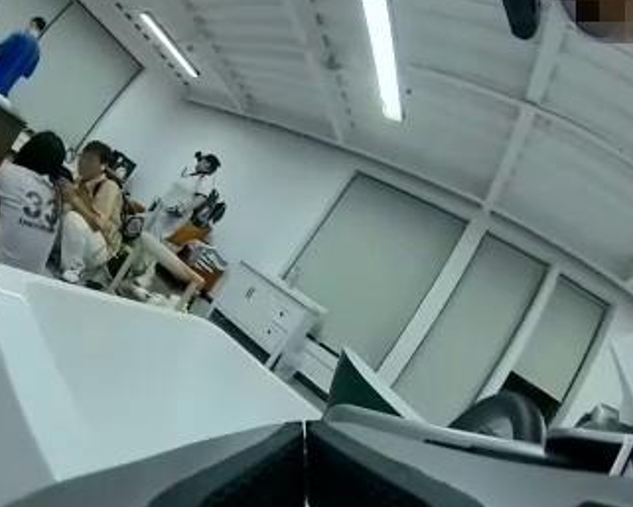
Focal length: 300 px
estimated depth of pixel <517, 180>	2705 millimetres
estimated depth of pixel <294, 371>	3088 millimetres
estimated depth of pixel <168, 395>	804 millimetres
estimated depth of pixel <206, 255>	3441 millimetres
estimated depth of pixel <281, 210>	3984 millimetres
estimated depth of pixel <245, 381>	851 millimetres
